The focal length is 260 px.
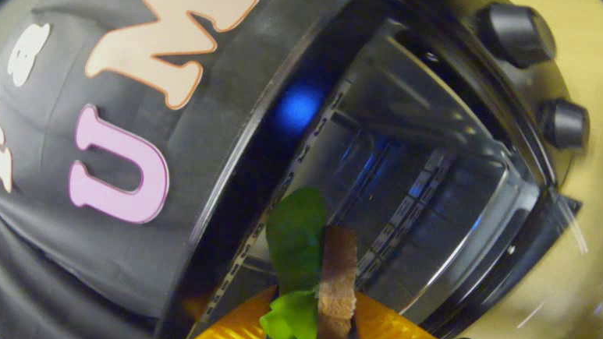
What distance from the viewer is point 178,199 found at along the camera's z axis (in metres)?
0.577

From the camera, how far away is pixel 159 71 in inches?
18.06

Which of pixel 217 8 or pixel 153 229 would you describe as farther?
pixel 153 229

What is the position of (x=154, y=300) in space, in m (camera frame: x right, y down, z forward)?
(-0.487, 0.470, 0.620)

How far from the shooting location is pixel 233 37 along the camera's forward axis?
0.476m

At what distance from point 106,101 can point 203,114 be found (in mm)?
257

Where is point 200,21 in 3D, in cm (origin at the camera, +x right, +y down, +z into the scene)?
(-22.6, -38.1, 44.1)

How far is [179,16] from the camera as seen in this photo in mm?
423

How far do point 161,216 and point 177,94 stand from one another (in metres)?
0.347

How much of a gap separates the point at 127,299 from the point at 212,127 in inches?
27.81

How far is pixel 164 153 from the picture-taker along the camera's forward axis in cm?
53.3

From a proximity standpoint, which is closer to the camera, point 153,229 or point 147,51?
point 147,51

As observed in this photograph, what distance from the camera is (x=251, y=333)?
0.082 m

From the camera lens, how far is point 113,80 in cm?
43.4

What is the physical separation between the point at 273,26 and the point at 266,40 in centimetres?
4.1

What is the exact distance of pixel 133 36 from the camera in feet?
1.336

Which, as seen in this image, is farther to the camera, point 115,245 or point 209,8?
point 115,245

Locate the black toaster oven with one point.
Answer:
(431, 155)
